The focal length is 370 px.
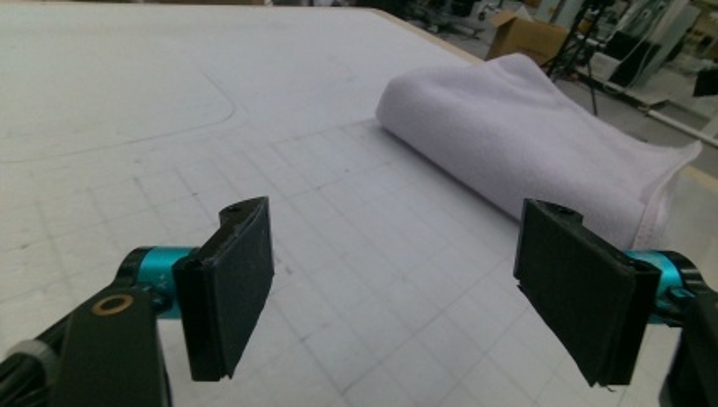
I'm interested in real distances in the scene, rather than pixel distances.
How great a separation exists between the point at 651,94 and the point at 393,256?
3.559 meters

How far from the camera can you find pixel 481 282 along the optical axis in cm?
18.5

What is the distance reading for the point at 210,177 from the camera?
0.198 metres

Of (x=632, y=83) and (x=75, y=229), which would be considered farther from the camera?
(x=632, y=83)

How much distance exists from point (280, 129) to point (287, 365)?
16.1 cm

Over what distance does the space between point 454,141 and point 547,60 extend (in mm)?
2732

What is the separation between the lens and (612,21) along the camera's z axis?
2.856 metres

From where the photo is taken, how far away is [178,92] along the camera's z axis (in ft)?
0.837

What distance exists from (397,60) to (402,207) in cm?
25.6

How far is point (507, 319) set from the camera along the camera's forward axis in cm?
17.1

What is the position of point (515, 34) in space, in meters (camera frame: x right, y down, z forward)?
(1.047, -1.129, 2.447)

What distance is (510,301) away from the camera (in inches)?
7.08

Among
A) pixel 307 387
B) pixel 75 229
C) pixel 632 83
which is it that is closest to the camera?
pixel 307 387

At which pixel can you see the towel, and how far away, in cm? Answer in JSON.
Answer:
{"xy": [525, 139], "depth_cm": 23.0}

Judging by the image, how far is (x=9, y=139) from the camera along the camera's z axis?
0.607 feet

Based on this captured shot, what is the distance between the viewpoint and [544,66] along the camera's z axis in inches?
98.36

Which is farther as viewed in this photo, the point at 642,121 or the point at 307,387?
the point at 642,121

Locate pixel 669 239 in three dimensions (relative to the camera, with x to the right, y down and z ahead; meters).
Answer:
(0.218, 0.026, 0.256)
